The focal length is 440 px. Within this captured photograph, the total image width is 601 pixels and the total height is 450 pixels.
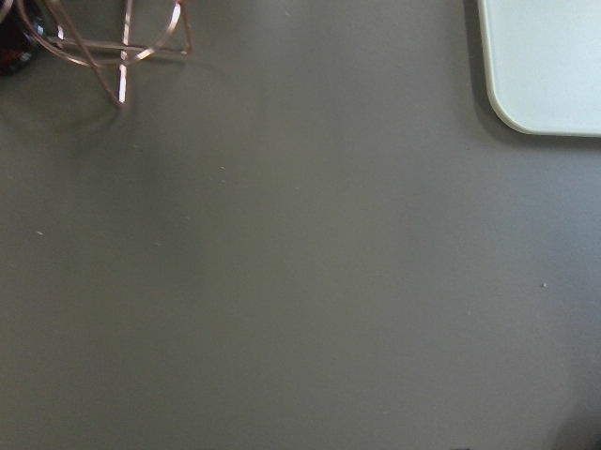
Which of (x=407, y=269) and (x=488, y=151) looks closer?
(x=407, y=269)

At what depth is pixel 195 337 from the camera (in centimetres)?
28.5

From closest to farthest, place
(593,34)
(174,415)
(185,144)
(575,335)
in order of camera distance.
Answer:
(174,415) → (185,144) → (575,335) → (593,34)

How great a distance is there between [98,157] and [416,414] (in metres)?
0.277

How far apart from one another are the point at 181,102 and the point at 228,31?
0.214ft

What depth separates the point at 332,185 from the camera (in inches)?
12.40

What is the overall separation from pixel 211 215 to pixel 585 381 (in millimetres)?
301

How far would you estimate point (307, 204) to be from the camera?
31.0 centimetres

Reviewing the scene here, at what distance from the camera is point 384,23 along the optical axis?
34.1 centimetres

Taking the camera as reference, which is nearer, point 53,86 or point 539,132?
point 53,86

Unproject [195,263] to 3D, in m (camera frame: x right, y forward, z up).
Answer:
(-0.070, 0.291, -0.024)

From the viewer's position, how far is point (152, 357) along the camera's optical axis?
279 millimetres

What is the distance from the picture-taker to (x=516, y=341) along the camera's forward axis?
0.320 metres

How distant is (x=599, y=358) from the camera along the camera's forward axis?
0.329 m

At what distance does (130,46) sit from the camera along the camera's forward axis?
0.982 ft

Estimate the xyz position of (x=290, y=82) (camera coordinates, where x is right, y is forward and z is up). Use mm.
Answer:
(-8, 321, 107)

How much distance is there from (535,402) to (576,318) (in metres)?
0.072

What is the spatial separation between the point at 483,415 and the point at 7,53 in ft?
1.286

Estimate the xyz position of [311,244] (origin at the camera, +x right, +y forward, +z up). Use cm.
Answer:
(0.7, 30.6, -1.2)

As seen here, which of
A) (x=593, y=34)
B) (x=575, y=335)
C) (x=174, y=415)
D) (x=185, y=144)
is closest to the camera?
(x=174, y=415)

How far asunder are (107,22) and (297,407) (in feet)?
0.967

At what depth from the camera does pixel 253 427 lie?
0.282 m
